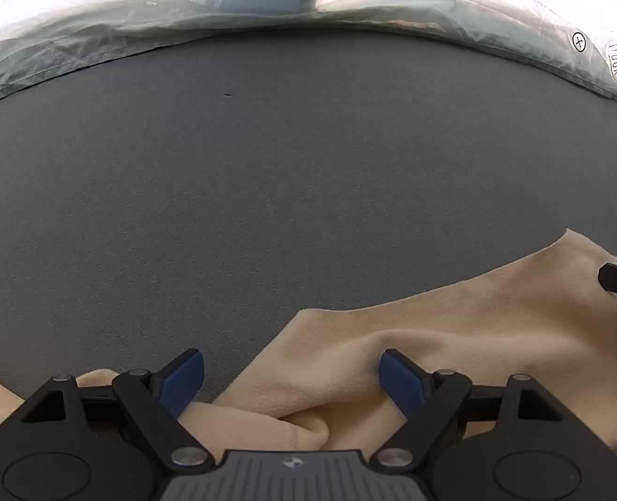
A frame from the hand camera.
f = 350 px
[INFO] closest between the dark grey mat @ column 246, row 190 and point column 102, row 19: the dark grey mat @ column 246, row 190
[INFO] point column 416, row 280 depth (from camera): 18.0 centimetres
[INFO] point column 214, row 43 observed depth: 25.0 centimetres
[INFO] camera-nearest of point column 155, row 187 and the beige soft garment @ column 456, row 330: the beige soft garment @ column 456, row 330
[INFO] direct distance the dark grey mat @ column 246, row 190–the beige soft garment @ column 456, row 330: 13.4 centimetres
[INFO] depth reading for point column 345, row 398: 13.1 centimetres
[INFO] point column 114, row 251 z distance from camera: 17.0 centimetres
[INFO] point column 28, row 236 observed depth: 16.8 centimetres
